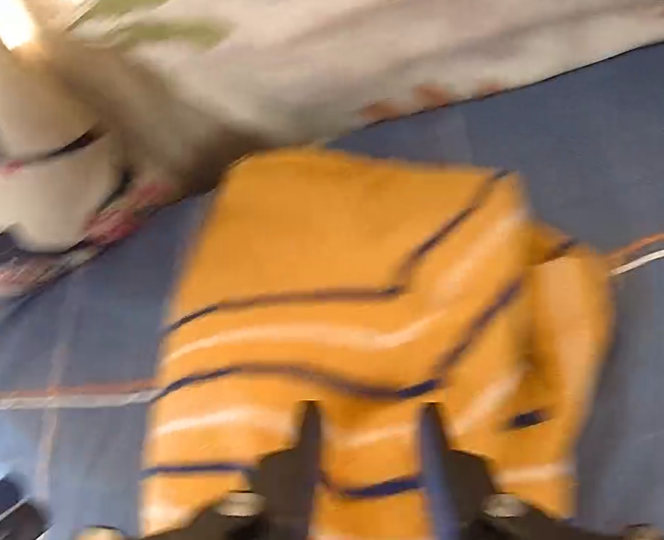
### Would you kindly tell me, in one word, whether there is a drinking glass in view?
No

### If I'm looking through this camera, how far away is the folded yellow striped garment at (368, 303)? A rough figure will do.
174 mm

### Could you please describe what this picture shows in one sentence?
A dark two-fingered gripper is held over a folded orange-yellow cloth with navy and white stripes, which lies on a blue sheet with pale and orange lines, with whitish patterned fabric behind it.

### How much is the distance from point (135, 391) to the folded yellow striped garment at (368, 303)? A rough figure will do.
209 mm

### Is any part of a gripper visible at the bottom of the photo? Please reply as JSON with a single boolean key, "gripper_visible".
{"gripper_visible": true}

